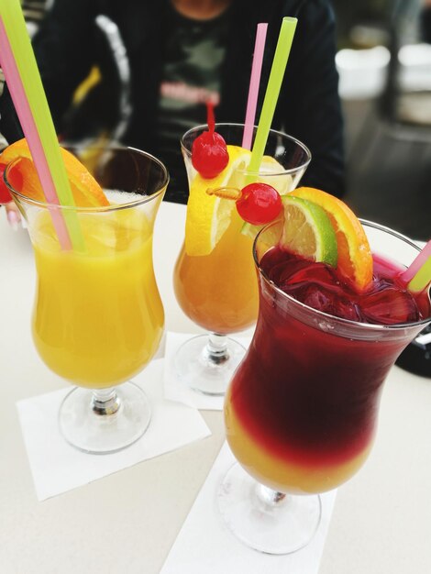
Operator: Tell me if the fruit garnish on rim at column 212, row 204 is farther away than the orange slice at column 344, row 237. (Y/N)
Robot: Y
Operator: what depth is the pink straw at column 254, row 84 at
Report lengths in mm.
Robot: 481 millimeters
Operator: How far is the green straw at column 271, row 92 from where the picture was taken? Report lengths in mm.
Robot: 453 millimeters
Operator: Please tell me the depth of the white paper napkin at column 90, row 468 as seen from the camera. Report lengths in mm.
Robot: 482 millimeters
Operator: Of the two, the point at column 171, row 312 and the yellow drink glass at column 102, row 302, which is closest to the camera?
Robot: the yellow drink glass at column 102, row 302
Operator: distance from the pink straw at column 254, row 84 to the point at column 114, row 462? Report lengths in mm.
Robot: 245 millimeters
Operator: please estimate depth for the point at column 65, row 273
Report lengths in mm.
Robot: 453 millimeters
